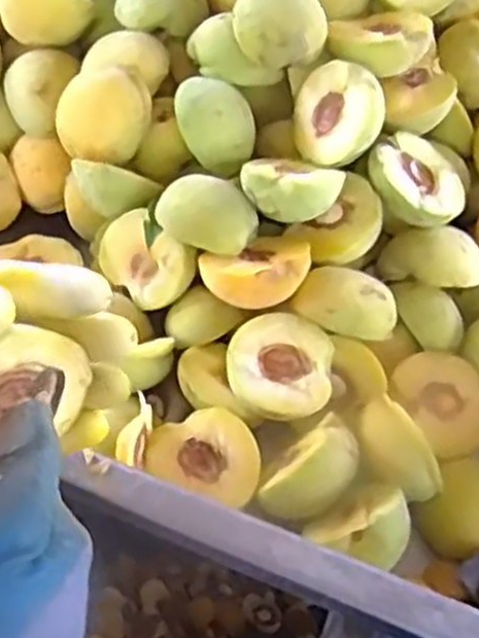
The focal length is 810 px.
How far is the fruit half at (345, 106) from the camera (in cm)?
48.2
